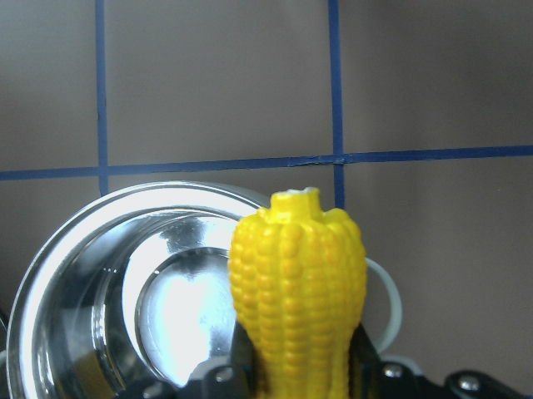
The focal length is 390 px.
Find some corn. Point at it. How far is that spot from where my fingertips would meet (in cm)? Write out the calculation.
Where the fingertips would meet: pixel (296, 339), depth ≈ 16.0 cm
Corn: pixel (296, 265), depth ≈ 12.4 cm
Ahead = object depth − fingertip depth = 12.4 − 16.0 = -3.6 cm
Right of the fingertips ≈ -0.3 cm
Down from the fingertips ≈ -3.7 cm
Total distance = √(ahead² + right² + down²) = √((-3.6)² + (-0.3)² + (-3.7)²) = 5.2 cm
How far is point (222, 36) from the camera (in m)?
0.395
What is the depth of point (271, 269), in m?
0.125
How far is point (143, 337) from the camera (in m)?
0.360
